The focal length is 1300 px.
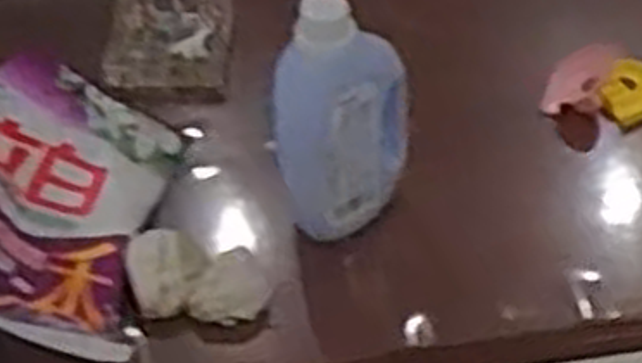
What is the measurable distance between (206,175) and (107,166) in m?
0.116

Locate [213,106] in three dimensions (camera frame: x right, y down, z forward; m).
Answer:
(-0.132, -0.092, 1.624)

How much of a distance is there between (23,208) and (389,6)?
0.585m

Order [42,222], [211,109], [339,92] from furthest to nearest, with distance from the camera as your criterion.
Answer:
[211,109], [42,222], [339,92]

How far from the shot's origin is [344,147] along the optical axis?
4.371 ft

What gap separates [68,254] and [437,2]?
24.87 inches

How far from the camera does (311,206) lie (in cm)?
139.6

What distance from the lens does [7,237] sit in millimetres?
1388

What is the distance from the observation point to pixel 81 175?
1.439 metres

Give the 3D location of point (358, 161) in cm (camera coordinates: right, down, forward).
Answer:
(3.9, -2.1, 134.9)

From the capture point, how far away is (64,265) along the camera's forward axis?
54.71 inches

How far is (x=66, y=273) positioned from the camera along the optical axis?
1.384m

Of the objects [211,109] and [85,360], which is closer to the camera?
[85,360]

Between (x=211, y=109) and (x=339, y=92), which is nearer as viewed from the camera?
(x=339, y=92)

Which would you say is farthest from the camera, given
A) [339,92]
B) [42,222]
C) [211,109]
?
[211,109]

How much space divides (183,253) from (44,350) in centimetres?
17.5

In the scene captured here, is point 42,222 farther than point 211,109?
No

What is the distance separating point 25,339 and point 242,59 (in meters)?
0.505

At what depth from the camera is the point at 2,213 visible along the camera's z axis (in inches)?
55.06

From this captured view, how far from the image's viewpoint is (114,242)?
4.607ft

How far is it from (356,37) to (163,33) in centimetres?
46.8

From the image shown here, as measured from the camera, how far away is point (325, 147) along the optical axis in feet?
4.340

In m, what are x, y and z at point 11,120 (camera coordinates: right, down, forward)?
(-0.331, -0.066, 1.441)
